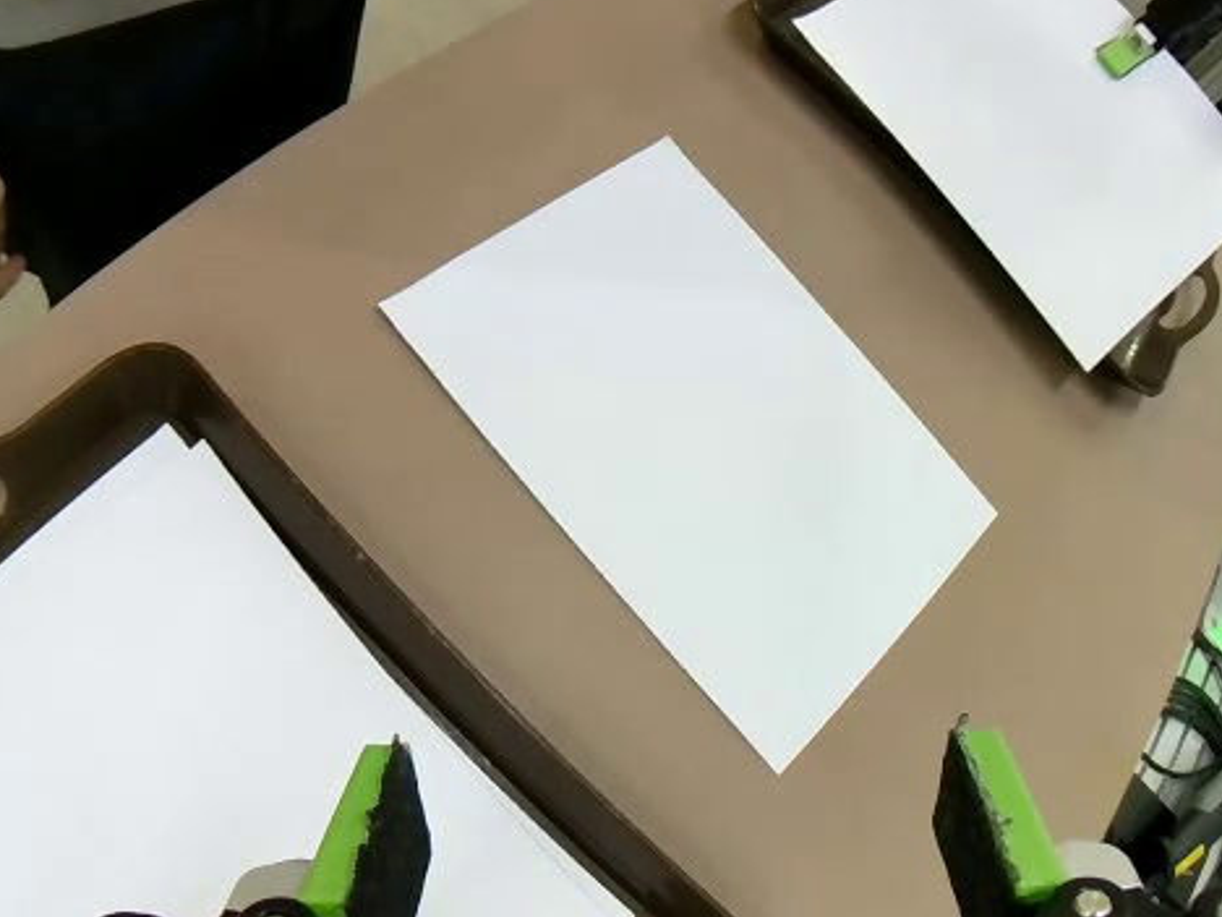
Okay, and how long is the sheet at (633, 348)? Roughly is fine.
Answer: about 0.29 meters
